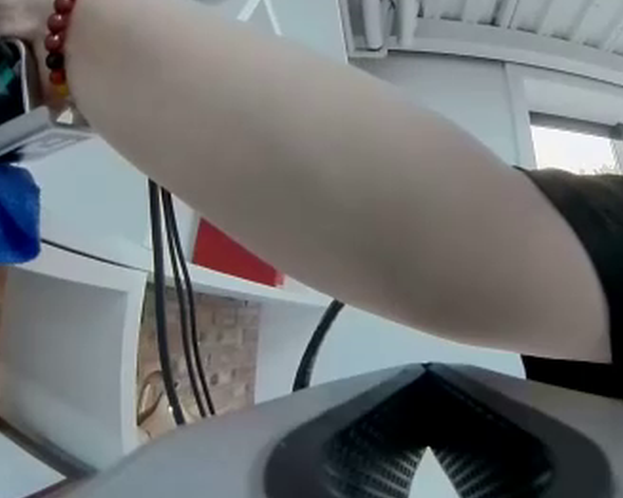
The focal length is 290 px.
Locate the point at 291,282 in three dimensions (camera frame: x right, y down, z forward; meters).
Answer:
(-0.042, 0.068, 0.610)

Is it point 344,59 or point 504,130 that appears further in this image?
point 504,130

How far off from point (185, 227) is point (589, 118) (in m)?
2.396

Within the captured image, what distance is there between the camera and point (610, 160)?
1.198 m

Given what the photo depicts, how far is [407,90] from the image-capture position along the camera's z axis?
4.528 ft

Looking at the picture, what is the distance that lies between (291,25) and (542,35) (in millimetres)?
1678

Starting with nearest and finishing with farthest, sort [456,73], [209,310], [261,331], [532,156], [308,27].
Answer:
[308,27], [209,310], [261,331], [532,156], [456,73]

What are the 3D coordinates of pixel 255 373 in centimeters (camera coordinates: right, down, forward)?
(-19.0, 38.8, 92.0)

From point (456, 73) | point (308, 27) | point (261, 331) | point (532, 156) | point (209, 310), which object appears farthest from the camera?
point (456, 73)

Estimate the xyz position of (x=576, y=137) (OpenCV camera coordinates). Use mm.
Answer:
(1749, -776, 1308)

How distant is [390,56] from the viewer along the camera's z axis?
1482 millimetres

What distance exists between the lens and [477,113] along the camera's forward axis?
1233 mm

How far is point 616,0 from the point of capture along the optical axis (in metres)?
0.642

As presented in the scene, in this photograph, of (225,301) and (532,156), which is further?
(532,156)

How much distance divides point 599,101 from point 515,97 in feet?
2.447

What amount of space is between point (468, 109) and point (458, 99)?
8.3cm

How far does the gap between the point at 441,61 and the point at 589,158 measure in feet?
4.017

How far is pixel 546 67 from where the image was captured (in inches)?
45.63

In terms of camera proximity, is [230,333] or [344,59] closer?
[344,59]

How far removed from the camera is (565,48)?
3.414 feet

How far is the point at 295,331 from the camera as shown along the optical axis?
0.903 meters

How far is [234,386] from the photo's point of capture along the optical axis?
90.3 centimetres

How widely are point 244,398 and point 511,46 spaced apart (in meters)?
2.135
